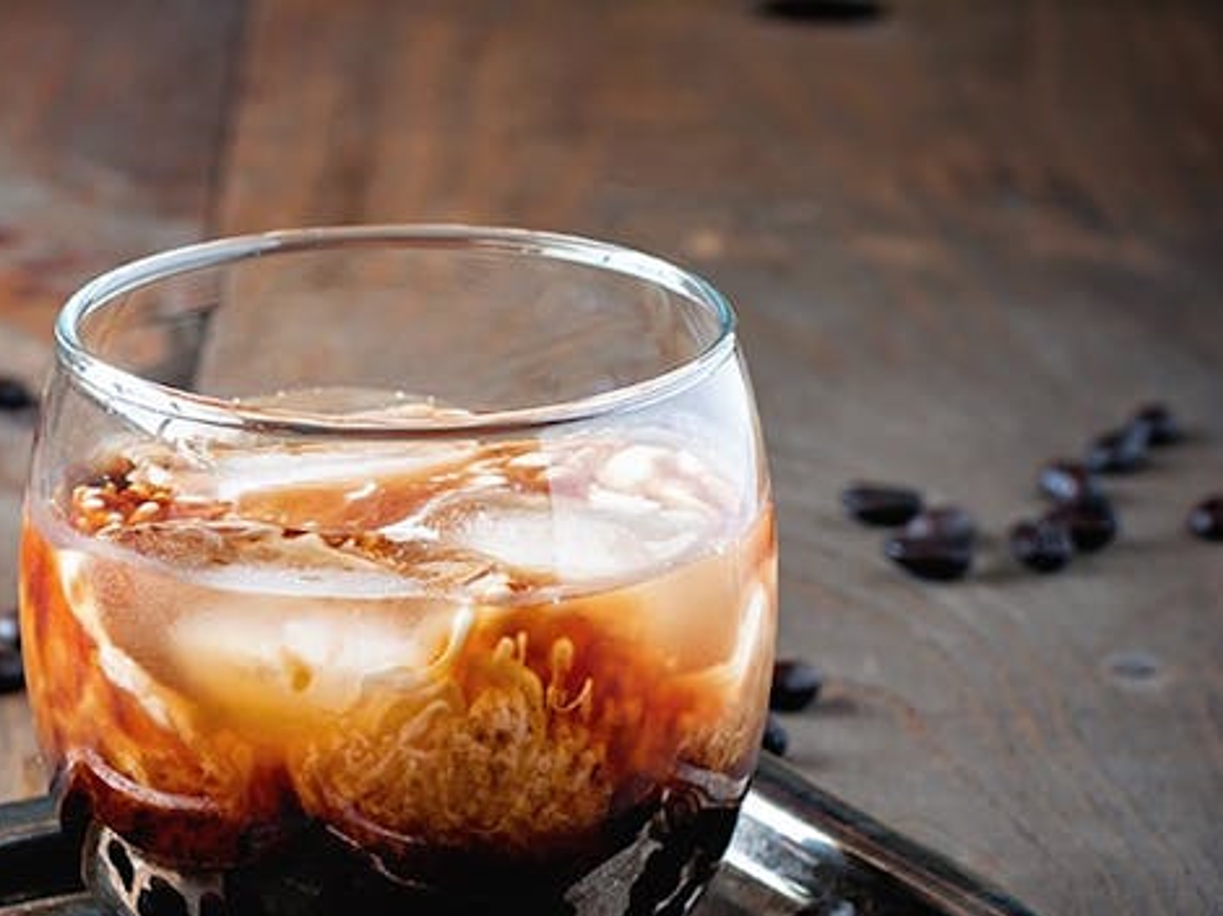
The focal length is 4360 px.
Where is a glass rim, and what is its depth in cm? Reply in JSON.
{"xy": [383, 235], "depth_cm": 54.0}
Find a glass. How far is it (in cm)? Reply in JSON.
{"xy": [402, 610], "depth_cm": 48.0}
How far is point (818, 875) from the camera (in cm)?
54.9
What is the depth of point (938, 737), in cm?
62.3
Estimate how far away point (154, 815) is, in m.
0.506
